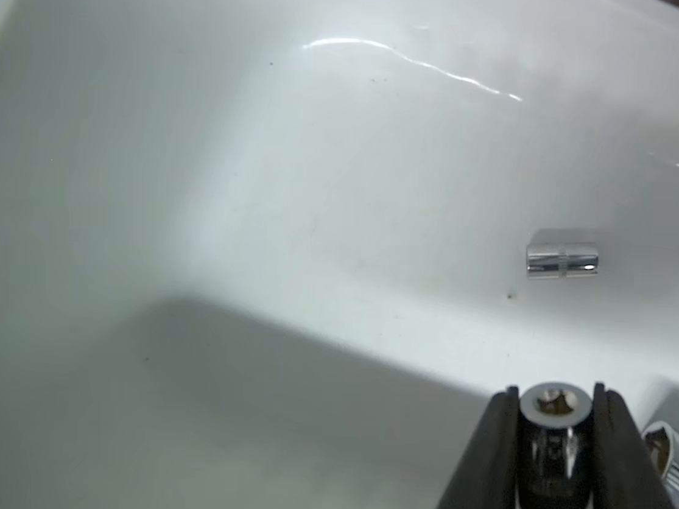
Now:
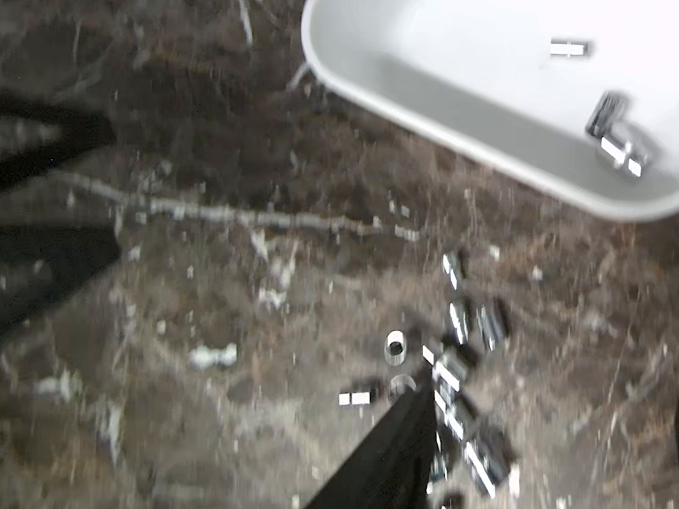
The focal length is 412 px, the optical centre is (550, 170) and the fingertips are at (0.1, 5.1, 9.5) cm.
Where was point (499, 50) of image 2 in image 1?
[423, 265]
